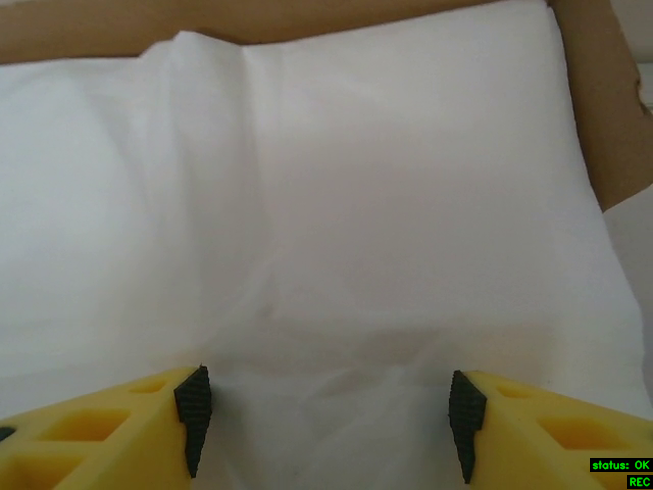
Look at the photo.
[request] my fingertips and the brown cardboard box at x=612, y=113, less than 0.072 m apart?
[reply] nope
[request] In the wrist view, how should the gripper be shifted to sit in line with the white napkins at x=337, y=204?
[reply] 0.002 m right / 0.036 m up
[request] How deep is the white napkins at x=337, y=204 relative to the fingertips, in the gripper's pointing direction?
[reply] around 0.026 m
